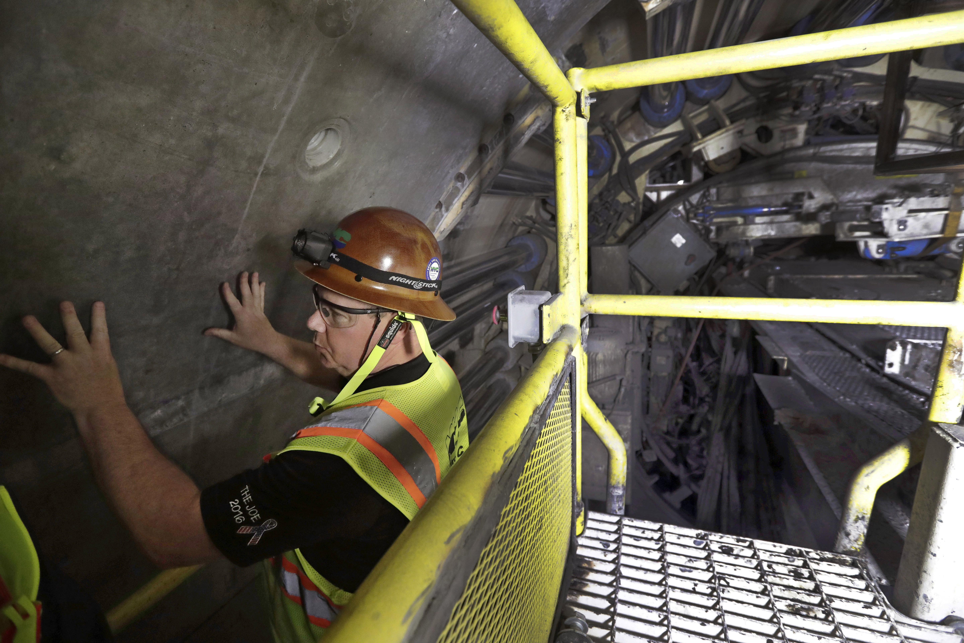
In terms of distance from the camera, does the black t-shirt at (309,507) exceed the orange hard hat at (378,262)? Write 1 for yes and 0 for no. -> 0
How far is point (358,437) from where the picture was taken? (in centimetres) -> 88.1 cm.
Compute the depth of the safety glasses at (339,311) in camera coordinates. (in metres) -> 1.146 m.
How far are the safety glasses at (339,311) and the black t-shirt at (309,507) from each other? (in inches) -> 17.4 in.
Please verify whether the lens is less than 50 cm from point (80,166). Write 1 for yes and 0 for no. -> 0
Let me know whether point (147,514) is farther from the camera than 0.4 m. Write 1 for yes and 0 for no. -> 1
